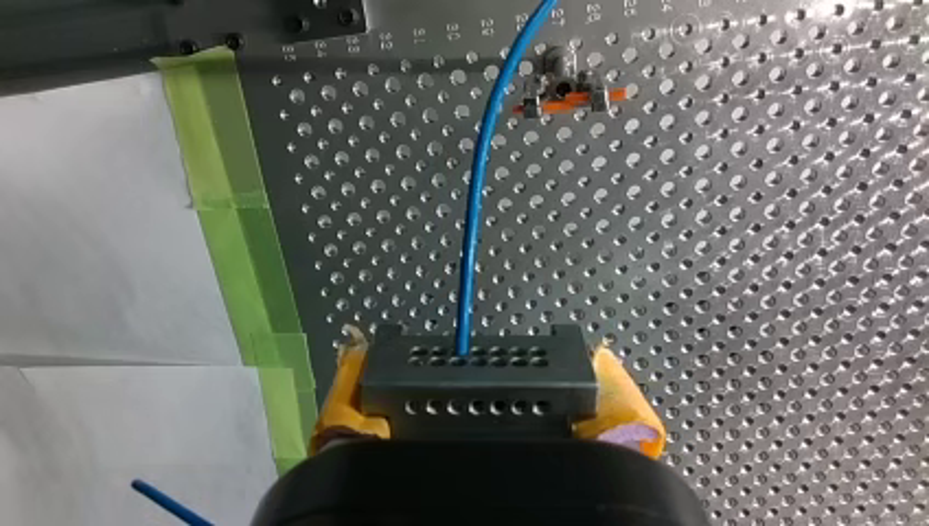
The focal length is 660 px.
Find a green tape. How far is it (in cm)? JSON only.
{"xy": [235, 220], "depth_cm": 44.2}
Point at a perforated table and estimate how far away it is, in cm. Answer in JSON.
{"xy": [767, 272], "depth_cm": 42.1}
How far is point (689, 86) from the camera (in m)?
0.381
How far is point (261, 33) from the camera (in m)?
0.394
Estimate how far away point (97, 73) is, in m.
0.417
